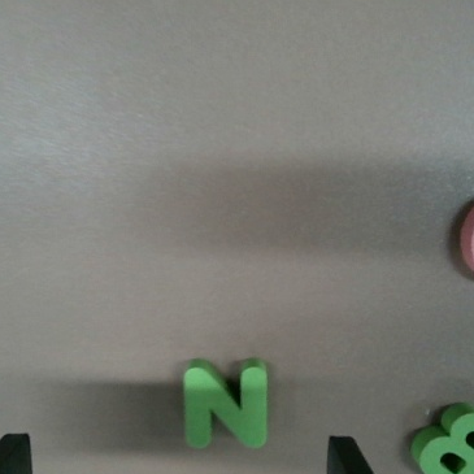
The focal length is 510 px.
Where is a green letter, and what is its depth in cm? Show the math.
Pixel: (208, 398)
Endpoints: (185, 403), (266, 403)
Span in pixels = 266 − 185 = 81 px
Physical span ≈ 3.0 cm
Depth = focal length × physical span / span in pixels = 510 × 3.0 / 81 = 18.9 cm
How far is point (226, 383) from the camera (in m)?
0.189
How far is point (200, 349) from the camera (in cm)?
18.7
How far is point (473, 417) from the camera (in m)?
0.181
